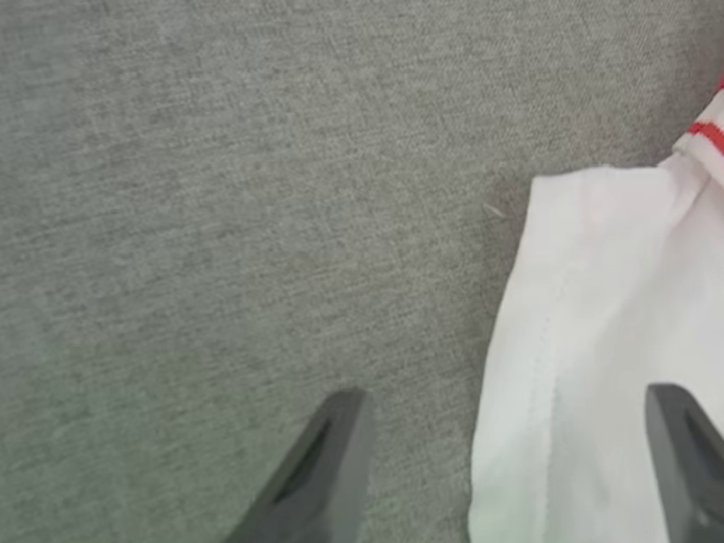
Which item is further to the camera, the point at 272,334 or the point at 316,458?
the point at 272,334

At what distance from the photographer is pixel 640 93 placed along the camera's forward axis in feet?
0.554

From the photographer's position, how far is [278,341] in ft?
0.491

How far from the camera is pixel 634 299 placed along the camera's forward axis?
0.456ft

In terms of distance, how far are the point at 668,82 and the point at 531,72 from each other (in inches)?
1.49

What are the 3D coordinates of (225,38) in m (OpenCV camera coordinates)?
(-0.030, -0.052, 0.166)

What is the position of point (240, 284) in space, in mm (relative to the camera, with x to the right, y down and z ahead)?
(-24, 3, 152)

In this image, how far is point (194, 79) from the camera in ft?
0.533

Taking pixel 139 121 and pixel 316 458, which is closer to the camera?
pixel 316 458

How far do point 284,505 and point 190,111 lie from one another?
0.339 feet

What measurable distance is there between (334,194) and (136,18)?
58mm

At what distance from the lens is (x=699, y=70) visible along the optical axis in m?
0.171

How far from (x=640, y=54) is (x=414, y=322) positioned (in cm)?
9.4

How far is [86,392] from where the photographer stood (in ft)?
0.478

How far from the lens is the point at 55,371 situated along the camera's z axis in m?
0.146

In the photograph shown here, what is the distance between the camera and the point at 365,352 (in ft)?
0.492

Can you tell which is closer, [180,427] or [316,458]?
[316,458]

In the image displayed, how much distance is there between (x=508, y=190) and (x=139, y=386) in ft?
0.291

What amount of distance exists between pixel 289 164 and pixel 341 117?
0.054 feet

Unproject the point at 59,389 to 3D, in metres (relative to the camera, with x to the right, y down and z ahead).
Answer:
(-0.057, 0.023, 0.146)

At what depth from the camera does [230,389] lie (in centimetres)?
14.7
